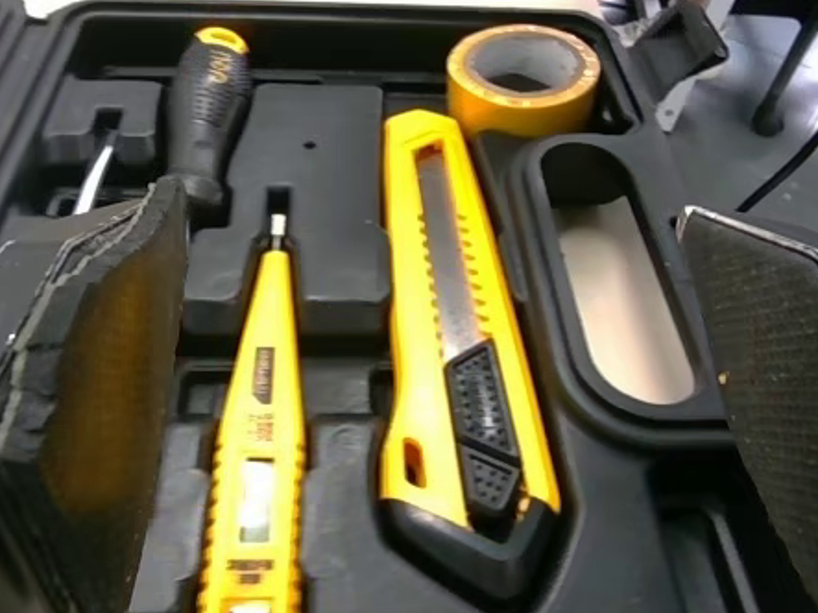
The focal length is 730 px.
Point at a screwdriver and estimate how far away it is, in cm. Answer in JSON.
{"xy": [248, 604], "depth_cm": 12.9}
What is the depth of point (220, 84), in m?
0.22
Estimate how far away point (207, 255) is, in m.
0.19
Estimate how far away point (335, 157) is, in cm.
21.3
